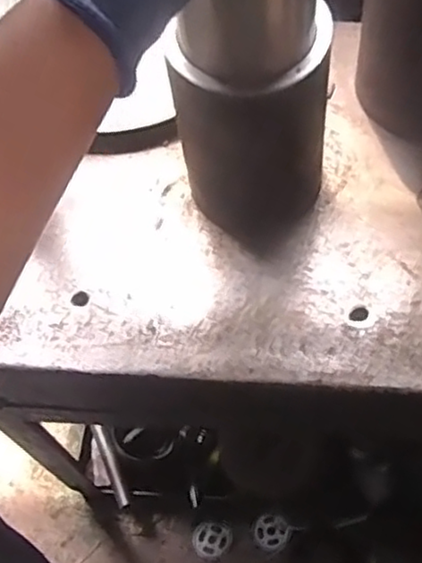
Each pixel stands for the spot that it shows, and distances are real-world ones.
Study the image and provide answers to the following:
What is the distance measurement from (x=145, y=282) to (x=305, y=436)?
33.4 centimetres

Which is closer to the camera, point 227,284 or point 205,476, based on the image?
point 227,284

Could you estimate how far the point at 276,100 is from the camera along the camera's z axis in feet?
1.482

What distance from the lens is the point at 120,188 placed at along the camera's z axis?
1.995 feet

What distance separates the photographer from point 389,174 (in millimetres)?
590

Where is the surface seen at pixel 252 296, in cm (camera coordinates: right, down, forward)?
(3.4, 1.3, 54.3)

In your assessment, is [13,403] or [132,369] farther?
[13,403]

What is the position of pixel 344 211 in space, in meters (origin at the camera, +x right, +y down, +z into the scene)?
(0.113, -0.057, 0.574)

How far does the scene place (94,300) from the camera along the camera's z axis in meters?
0.557

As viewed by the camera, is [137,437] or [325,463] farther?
[137,437]

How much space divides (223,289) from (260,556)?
1.496 feet

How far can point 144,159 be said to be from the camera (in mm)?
623

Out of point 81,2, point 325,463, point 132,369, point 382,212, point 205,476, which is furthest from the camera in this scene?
point 205,476

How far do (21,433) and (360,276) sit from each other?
375 mm

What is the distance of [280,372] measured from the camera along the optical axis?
0.508 meters

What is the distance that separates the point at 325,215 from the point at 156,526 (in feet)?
1.684

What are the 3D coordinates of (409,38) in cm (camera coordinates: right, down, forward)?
(15.4, -18.3, 54.3)

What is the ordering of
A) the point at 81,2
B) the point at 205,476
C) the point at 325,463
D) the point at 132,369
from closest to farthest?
the point at 81,2
the point at 132,369
the point at 325,463
the point at 205,476

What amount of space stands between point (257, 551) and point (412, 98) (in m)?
0.578

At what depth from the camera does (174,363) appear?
0.520 meters

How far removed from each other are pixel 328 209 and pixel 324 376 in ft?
0.499

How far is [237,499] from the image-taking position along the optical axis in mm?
813

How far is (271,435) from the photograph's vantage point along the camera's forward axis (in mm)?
781
